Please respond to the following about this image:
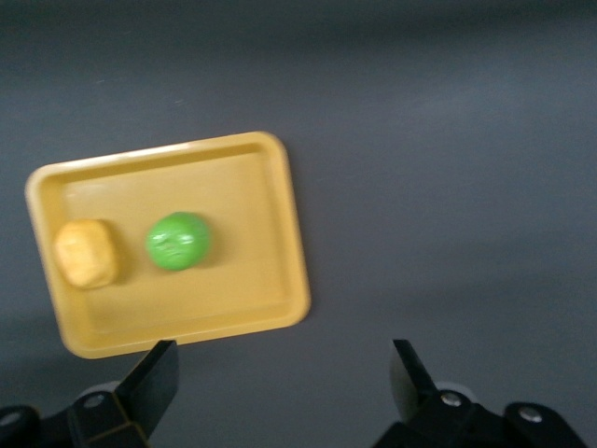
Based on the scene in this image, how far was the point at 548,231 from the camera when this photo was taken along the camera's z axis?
0.528 meters

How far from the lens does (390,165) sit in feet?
1.650

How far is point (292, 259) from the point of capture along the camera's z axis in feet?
1.592

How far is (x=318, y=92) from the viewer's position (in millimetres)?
485

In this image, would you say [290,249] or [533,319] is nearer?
[290,249]

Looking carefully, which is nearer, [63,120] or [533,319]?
[63,120]

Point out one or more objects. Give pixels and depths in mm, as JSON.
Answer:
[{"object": "tray", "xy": [262, 187], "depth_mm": 495}]

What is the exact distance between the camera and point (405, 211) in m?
0.512

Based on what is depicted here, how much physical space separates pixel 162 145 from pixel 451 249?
430 millimetres

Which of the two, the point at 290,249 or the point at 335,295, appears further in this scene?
the point at 335,295

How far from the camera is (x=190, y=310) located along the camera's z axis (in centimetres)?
51.2

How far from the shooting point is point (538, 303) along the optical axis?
542 millimetres

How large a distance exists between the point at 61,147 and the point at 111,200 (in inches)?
3.71

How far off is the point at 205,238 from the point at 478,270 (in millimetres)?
392

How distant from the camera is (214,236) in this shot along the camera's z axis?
500mm

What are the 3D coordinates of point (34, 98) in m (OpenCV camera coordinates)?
(-0.347, -0.166, 0.467)

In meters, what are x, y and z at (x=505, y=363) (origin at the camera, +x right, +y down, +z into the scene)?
(0.315, 0.213, 0.552)

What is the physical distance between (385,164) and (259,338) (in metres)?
0.306
